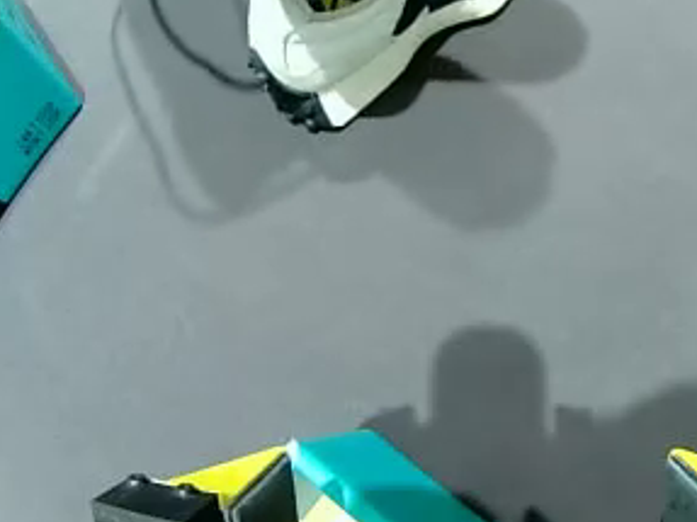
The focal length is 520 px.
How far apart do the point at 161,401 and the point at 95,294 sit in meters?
0.106

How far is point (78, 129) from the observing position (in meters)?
0.438

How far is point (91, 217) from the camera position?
0.403 meters

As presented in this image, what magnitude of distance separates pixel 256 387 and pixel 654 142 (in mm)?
330

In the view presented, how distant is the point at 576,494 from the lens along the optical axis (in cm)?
26.8

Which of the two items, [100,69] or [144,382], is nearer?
[144,382]

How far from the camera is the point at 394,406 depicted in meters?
0.309

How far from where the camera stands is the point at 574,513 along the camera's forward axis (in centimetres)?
26.5

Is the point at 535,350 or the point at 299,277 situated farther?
the point at 299,277

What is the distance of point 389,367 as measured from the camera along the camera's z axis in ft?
1.038

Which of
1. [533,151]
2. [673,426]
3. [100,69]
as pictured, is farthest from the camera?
[100,69]

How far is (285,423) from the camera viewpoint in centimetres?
32.1

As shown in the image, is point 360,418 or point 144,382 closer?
point 360,418

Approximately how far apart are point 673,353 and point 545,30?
0.272 metres

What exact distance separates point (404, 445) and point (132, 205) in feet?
0.916

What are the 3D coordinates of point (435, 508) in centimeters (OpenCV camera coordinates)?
(3.6, 12.0, 22.6)

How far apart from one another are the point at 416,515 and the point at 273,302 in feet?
0.611

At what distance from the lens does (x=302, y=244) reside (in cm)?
35.3

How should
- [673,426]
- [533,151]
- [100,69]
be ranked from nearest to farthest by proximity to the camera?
[673,426]
[533,151]
[100,69]

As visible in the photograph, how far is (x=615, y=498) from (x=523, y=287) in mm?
150

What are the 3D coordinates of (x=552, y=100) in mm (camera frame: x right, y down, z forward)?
(145, -121, 346)

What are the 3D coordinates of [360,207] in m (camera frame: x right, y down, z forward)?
(0.008, -0.036, 0.351)

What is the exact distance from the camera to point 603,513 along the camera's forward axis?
0.261m
